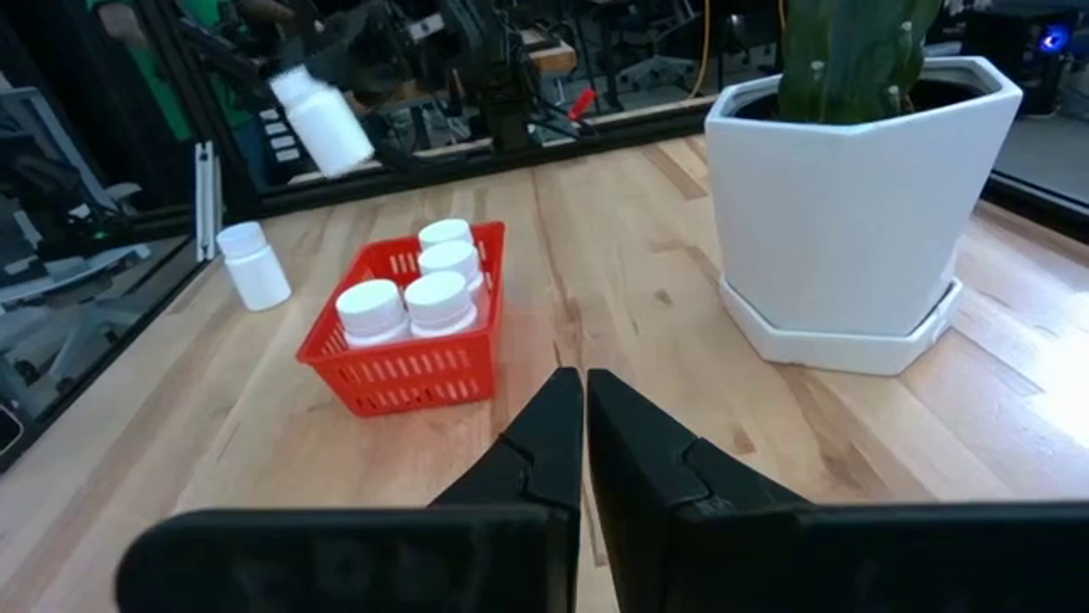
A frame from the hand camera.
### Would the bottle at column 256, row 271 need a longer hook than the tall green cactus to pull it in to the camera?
yes

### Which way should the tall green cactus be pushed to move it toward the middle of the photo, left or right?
left

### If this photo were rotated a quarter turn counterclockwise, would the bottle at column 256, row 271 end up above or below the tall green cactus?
below

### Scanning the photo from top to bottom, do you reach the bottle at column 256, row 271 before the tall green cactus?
no

